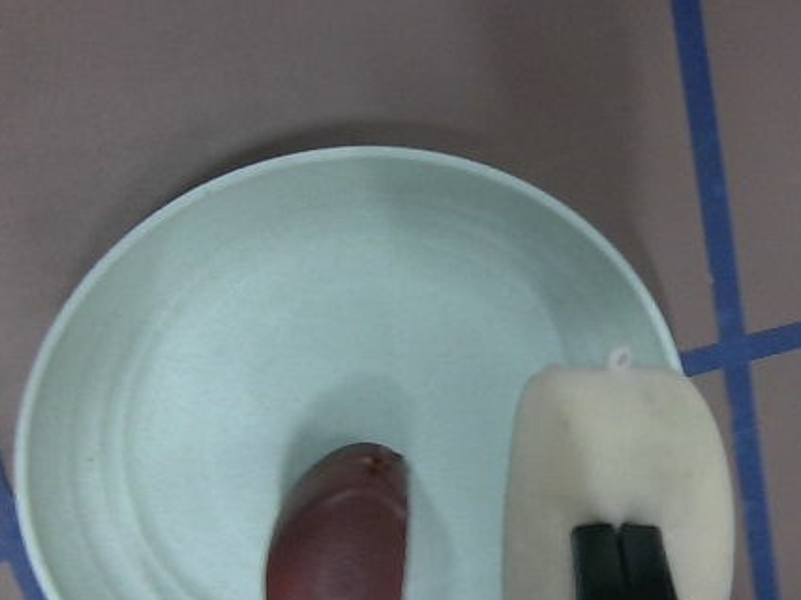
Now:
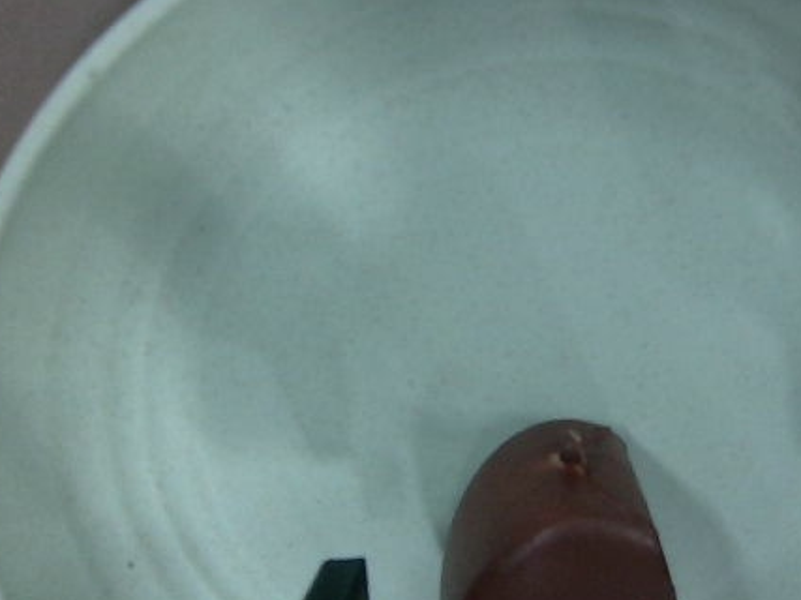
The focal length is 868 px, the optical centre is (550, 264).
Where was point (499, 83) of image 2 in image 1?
[401, 249]
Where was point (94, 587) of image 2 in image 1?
[67, 462]
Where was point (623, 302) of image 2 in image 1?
[432, 387]
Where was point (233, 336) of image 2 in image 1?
[205, 339]
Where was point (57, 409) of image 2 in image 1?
[95, 349]
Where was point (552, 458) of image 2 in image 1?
[366, 459]
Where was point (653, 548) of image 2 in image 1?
[404, 520]
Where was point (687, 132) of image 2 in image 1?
[493, 304]
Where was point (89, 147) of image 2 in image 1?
[182, 219]
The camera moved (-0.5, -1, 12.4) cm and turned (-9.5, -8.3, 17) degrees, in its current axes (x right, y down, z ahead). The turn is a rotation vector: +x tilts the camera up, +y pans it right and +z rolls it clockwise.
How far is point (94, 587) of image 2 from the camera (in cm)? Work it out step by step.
Match in image 1: (67, 462)
Lens distortion: small
With the camera's turn undone = (67, 462) rotated by (9.5, 8.3, -17) degrees = (282, 411)
Disparity in x = 282 - 94 = 188 px
Pixels from centre = 282 - 550 = -268 px
Depth = (focal length * move right - pixels from centre * move ahead) / disparity = (868 * (-0.5) - (-268) * 12.4) / 188 = (-434 - (-3323.2)) / 188 = 2889.2 / 188 = 15.4 cm
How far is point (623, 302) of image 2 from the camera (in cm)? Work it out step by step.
Match in image 1: (432, 387)
Lens distortion: small
With the camera's turn undone = (432, 387) rotated by (9.5, 8.3, -17) degrees = (577, 254)
Disparity in y = 254 - 302 = -48 px
Pixels from centre = 254 - 264 = -10 px
Depth = (focal length * move down - pixels from centre * move ahead) / disparity = (868 * (-1) - (-10) * 12.4) / (-48) = (-868 - (-124)) / (-48) = -744 / (-48) = 15.5 cm
